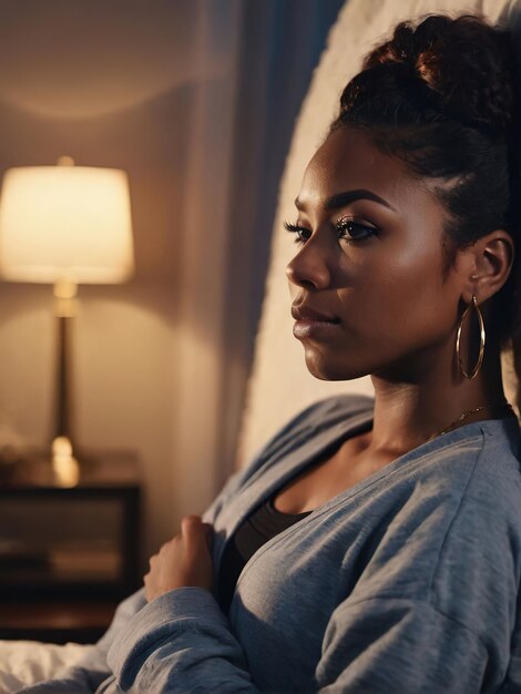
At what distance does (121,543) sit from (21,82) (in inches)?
52.3

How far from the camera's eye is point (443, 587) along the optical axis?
0.75 m

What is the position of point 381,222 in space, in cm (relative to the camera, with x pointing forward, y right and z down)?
(94, 12, -12)

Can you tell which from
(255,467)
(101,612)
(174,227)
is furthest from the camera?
(174,227)

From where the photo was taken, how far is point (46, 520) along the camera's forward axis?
111 inches

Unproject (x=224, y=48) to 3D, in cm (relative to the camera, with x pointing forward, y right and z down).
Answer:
(269, -10, -83)

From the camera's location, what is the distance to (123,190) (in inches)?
99.7

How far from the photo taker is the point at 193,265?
2.68 m

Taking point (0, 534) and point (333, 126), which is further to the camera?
point (0, 534)

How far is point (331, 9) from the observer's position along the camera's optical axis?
1.98 metres

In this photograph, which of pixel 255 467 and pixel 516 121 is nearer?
pixel 516 121

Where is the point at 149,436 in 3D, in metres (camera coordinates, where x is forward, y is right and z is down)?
(2.91, -0.33, 0.27)

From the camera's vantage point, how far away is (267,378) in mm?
2078

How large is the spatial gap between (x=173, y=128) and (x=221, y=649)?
211 cm

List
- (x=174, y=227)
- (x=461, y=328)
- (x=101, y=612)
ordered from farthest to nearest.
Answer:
(x=174, y=227)
(x=101, y=612)
(x=461, y=328)

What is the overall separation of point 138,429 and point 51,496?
564 mm

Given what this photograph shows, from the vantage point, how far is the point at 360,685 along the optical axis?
0.76 meters

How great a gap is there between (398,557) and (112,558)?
1.81m

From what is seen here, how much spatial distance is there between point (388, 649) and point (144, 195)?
2.24 m

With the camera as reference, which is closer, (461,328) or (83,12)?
(461,328)

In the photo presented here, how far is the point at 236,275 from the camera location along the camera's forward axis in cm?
263

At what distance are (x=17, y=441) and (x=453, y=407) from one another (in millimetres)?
2097

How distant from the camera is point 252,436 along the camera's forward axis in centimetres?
222
